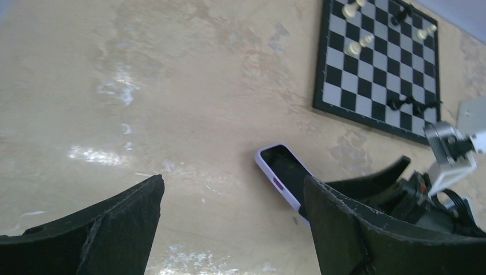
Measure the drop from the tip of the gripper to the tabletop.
about 20.0cm
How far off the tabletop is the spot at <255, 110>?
about 0.0cm
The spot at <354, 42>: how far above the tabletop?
about 2.7cm
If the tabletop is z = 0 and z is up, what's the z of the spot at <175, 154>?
about 0.0cm
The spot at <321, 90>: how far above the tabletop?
about 2.1cm
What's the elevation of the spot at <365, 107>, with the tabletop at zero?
about 2.1cm
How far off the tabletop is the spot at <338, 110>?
about 2.1cm
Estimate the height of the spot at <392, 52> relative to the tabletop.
about 2.1cm
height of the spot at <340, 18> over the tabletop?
about 2.1cm
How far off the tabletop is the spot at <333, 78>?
about 2.1cm
